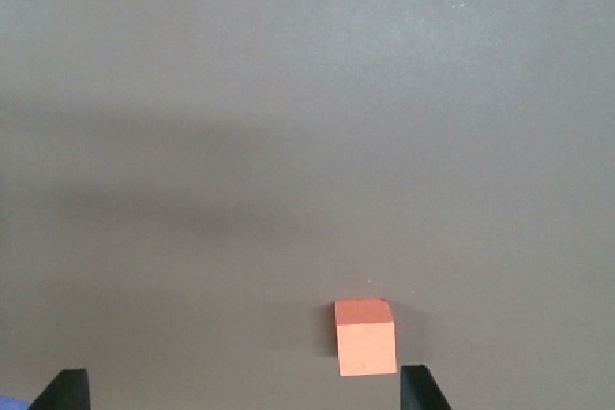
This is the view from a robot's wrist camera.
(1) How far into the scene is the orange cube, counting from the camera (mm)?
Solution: Close to 555 millimeters.
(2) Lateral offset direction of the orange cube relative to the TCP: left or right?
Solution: The answer is right.
